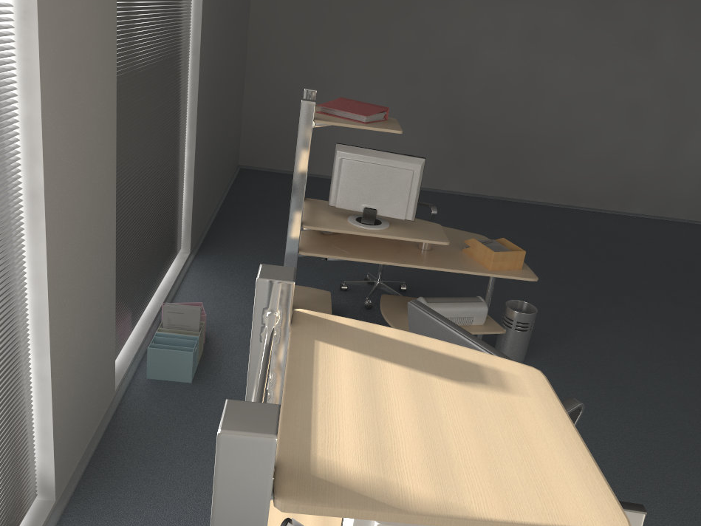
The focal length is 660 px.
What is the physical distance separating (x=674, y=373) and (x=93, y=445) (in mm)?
3737

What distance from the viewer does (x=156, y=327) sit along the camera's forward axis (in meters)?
4.11

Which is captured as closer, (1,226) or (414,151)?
(1,226)

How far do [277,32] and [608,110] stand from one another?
4.09 metres

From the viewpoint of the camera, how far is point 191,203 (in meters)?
5.07

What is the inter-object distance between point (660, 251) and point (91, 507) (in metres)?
6.42

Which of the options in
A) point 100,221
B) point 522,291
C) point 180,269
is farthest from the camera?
point 522,291

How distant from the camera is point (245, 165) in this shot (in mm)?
8111

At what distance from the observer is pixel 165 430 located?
127 inches

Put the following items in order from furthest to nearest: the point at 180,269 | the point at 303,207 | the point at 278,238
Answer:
the point at 278,238 → the point at 180,269 → the point at 303,207

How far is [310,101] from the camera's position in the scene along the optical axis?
3377 millimetres

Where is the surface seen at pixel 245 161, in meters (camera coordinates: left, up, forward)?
(1.30, 1.26, 8.10)

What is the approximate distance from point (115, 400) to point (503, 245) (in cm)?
240

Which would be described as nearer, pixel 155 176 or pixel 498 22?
pixel 155 176

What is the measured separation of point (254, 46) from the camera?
7595 millimetres

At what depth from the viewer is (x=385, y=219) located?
3.94 m

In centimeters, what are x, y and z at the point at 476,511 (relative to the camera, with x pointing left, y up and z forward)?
(-16, -32, 85)

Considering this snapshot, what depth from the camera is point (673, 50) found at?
778 cm

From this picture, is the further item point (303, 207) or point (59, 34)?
point (303, 207)

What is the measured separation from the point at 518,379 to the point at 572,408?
1.42 metres

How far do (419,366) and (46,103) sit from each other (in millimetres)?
1596

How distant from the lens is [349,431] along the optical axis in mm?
969

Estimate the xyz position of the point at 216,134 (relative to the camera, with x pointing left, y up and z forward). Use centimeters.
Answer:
(122, 116, 591)
